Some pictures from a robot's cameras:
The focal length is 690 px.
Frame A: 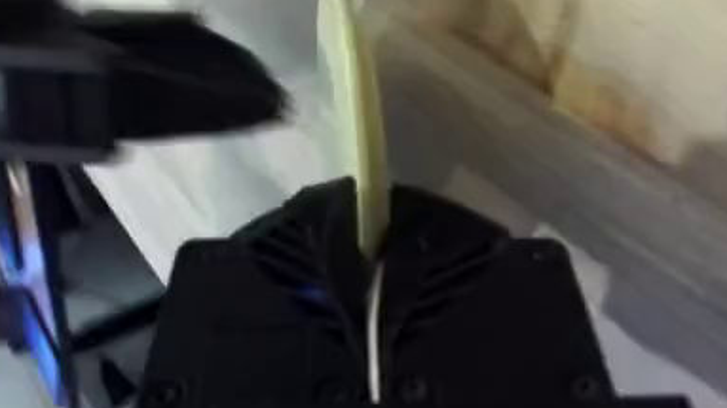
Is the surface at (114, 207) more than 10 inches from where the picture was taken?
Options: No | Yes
Yes
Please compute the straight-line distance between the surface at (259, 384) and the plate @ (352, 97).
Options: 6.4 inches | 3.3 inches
3.3 inches
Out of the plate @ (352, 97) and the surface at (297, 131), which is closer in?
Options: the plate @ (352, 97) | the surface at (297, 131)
the plate @ (352, 97)
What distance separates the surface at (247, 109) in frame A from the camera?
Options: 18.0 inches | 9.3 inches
9.3 inches
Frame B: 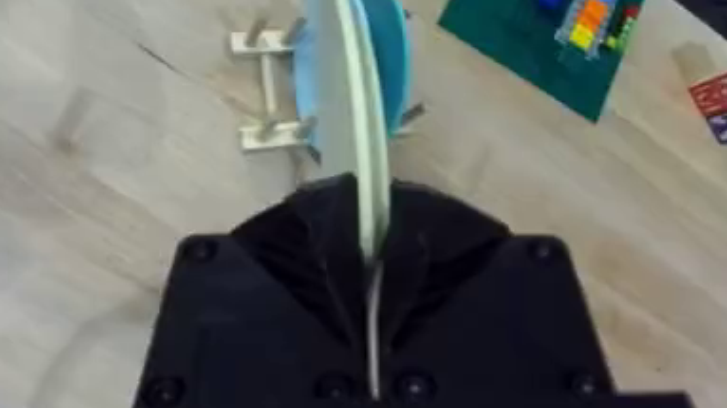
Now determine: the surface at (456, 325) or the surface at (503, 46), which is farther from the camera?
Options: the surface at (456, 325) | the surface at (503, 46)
the surface at (503, 46)
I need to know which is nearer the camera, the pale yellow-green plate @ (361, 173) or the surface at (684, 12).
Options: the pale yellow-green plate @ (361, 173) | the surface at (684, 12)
the pale yellow-green plate @ (361, 173)
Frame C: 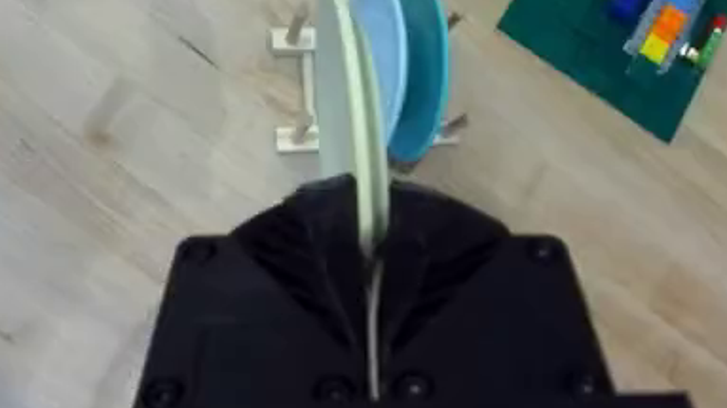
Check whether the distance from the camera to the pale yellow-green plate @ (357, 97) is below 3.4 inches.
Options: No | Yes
No
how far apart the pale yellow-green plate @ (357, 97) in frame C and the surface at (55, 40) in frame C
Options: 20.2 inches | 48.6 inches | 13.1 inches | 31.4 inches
13.1 inches
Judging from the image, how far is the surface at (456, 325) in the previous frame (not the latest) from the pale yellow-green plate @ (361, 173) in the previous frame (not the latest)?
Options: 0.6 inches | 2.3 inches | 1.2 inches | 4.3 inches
2.3 inches
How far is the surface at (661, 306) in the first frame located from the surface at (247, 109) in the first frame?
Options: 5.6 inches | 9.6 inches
5.6 inches
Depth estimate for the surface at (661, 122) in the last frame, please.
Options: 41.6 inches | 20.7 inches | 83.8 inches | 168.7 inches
20.7 inches
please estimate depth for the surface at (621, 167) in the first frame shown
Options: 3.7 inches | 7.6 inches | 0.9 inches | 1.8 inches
7.6 inches
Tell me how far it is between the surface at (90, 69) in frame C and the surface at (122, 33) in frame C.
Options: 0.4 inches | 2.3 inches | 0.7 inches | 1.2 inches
1.2 inches
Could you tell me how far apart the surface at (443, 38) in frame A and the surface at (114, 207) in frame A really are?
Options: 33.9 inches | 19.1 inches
19.1 inches
